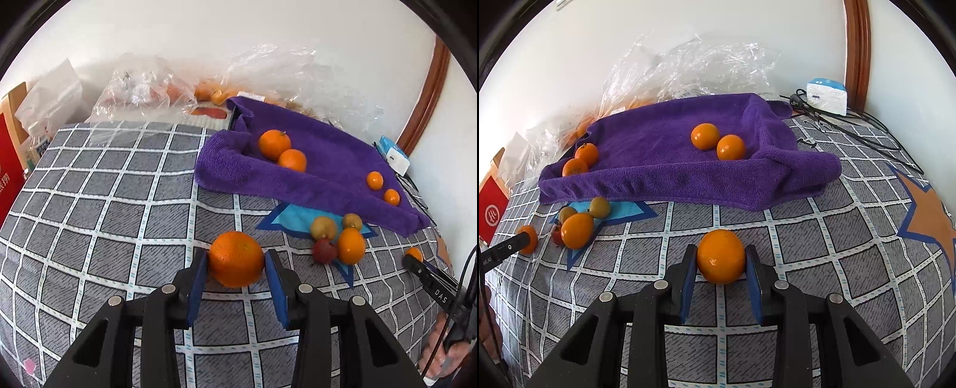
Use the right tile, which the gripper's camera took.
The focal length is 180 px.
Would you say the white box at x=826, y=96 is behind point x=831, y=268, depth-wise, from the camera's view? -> yes
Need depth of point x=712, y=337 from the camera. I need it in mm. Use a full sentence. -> Point x=712, y=337 appears at a camera distance of 90 millimetres.
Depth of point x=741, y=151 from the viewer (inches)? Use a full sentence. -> Relative to the camera, point x=741, y=151 sits at a depth of 6.9 inches.
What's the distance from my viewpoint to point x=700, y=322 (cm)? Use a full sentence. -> The estimated depth of point x=700, y=322 from the camera is 9.7 centimetres.
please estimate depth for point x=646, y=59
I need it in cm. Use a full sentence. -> The estimated depth of point x=646, y=59 from the camera is 30.2 centimetres.
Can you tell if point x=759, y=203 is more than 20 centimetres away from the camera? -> no
